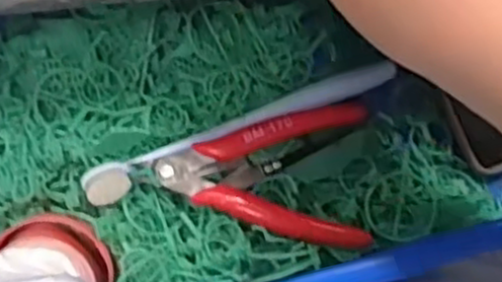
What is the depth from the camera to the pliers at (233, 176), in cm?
39.9
